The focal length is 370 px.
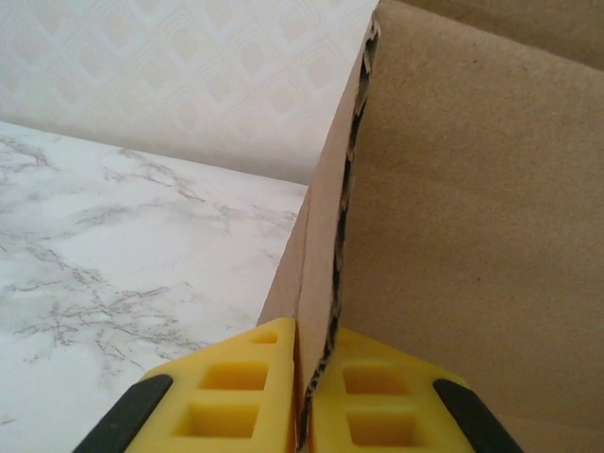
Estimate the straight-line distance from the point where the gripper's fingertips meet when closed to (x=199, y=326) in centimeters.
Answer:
19.5

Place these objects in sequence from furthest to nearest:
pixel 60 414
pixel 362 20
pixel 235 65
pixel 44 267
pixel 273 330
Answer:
1. pixel 235 65
2. pixel 362 20
3. pixel 44 267
4. pixel 60 414
5. pixel 273 330

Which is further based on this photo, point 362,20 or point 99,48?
point 99,48

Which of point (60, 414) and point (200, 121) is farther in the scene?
point (200, 121)

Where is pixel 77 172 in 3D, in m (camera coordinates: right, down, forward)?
(-0.225, -0.053, 0.370)

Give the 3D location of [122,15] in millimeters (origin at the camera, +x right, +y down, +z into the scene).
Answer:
(-160, -188, 328)

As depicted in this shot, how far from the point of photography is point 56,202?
335 millimetres

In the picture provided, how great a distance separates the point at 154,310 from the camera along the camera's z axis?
0.895ft

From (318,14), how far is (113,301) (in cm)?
28.3

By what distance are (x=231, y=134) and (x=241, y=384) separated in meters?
0.356

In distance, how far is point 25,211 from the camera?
0.321 meters

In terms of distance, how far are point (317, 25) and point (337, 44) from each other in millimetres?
23

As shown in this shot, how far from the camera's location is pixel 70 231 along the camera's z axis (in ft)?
1.027

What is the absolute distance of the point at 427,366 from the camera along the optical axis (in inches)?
2.72

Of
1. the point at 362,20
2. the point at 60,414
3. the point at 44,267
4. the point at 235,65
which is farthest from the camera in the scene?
the point at 235,65

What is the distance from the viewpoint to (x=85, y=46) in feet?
1.150

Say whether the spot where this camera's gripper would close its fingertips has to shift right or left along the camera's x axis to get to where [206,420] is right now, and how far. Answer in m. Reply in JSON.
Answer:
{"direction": "left", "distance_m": 0.017}

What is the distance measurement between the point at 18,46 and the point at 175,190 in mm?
204

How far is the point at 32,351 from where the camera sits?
23.7 centimetres

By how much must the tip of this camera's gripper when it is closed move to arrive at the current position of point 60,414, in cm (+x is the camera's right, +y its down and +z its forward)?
(-14.1, 8.1, 11.9)

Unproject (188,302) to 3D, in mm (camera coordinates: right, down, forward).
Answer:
(-86, 59, 282)

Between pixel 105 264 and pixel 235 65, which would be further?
pixel 235 65

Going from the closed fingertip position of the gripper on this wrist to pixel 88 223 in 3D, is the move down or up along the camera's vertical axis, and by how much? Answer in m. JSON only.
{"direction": "up", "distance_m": 0.031}

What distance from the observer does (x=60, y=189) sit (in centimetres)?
34.8

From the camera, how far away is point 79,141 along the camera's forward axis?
408 mm

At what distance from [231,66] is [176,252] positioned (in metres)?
0.181

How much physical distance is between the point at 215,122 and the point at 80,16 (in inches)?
5.84
